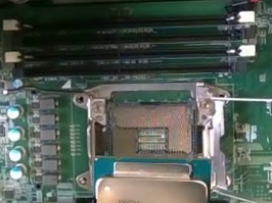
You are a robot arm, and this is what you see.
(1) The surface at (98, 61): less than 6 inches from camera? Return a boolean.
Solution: false
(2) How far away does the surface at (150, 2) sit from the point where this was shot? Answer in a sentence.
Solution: Its depth is about 10.6 inches.
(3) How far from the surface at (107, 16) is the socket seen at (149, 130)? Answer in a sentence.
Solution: It comes to 3.2 inches.
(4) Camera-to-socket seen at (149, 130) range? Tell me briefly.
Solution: Close to 10.6 inches.
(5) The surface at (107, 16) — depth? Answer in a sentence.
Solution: The camera is 10.7 inches from the surface at (107, 16).
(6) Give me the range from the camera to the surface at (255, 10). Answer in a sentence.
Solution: I'd estimate 10.5 inches.
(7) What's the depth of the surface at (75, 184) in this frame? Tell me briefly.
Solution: 11.1 inches or so.
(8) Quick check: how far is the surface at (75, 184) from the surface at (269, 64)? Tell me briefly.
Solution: Around 6.1 inches.
